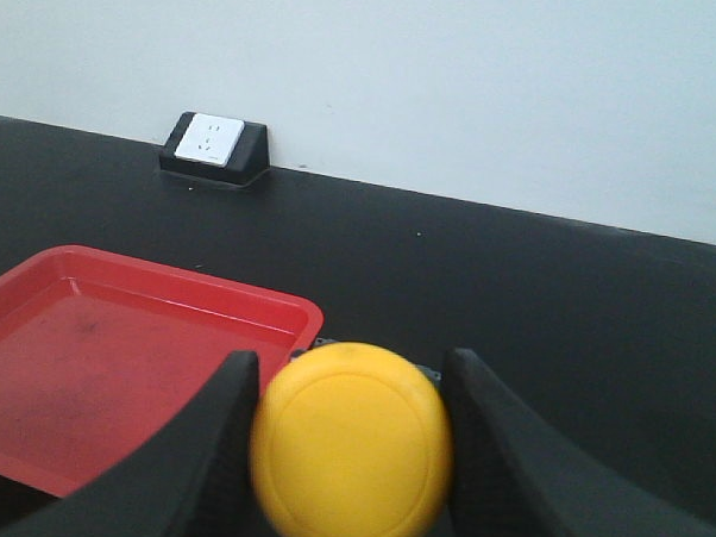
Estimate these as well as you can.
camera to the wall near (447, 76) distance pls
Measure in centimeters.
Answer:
79.6 cm
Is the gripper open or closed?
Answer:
Partly open, around an object.
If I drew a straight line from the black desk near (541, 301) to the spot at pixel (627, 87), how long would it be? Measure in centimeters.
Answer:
30.1 cm
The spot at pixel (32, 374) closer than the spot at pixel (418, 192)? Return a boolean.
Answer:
True
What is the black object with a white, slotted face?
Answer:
It is a power socket unit.
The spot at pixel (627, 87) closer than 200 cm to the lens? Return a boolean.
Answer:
True
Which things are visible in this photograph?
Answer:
A yellow rounded object between two dark gripper fingers, a red tray, a power socket unit, a black tabletop and a pale wall are visible.
